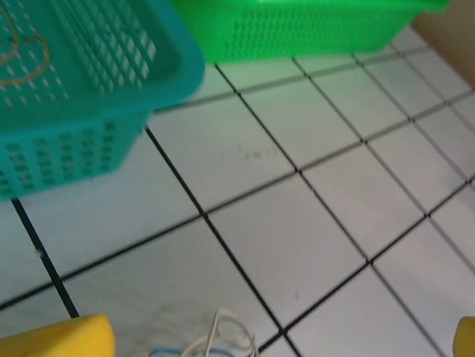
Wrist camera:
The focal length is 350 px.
Prompt: how much do we translate the arm in the plane normal to the approach direction to target the teal basket at column 90, row 63
Use cm.
Response: left 14.1cm, then up 5.5cm

Prompt: What is the two-direction offset between the gripper axis and the green basket at column 233, row 28 (cm)?
Response: left 4.1cm, then up 7.9cm

Prompt: Compute the distance along the gripper's forward axis from the finger tips to the teal basket at column 90, row 63. Use cm.
Response: 20.4cm

Prompt: Along the tool's pointing axis, how far past the tip is the green basket at column 233, row 28 (cm)?
Response: 26.2cm

